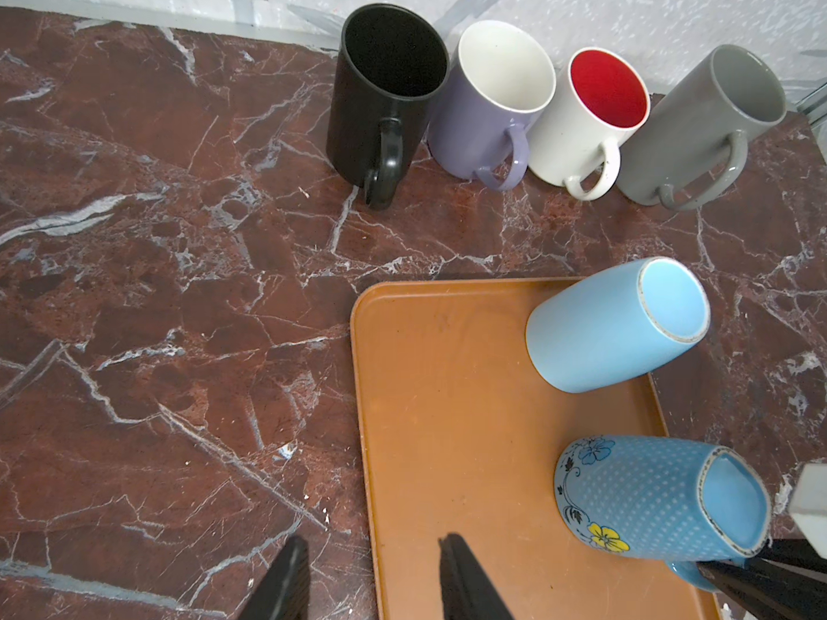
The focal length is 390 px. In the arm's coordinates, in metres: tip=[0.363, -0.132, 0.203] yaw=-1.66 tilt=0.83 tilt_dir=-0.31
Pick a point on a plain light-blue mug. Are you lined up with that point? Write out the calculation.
Plain light-blue mug: pixel (614, 324)
Spot straight below the gripper: (308, 510)
Error right in the picture ≈ 0.194 m
Error up in the picture ≈ 0.110 m
Picture right, in the arm's axes = (cos(yaw), sin(yaw)) = (cos(-1.66), sin(-1.66)) = (-0.089, -0.996)
Picture up, in the arm's axes = (-sin(yaw), cos(yaw)) = (0.996, -0.089)
Move = error right · picture right + error up · picture up = 0.194 · (-0.089, -0.996) + 0.110 · (0.996, -0.089) = (0.092, -0.203) m
Goal = tip + move = (0.363, -0.132) + (0.092, -0.203) = (0.455, -0.335) m
Length of the move = √(0.092² + (-0.203)²) = 0.223 m
Lined up (within 0.02 m)? 0.223 ≥ 0.02, so no
